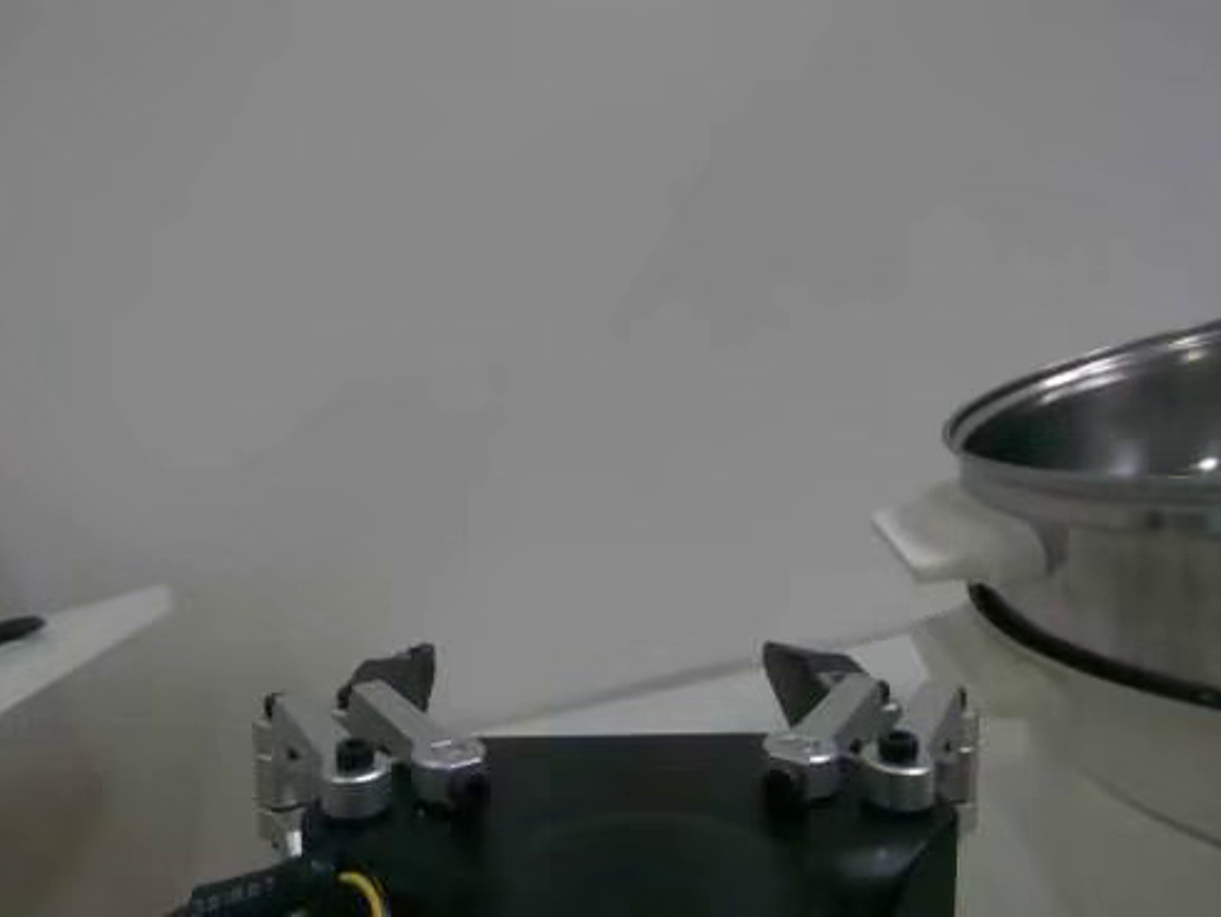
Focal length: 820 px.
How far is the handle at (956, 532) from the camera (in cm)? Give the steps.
Physical size ≈ 6.2 cm
Opposite edges: (875, 530), (1034, 535)
Size in pixels = √((1034 − 875)² + (535 − 530)²) = 159 px
Depth = focal length × physical size ÷ size in pixels = 820 × 6.2 ÷ 159 = 32.0 cm
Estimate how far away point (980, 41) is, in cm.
58.8
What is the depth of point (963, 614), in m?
0.352
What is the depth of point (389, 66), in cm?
62.5
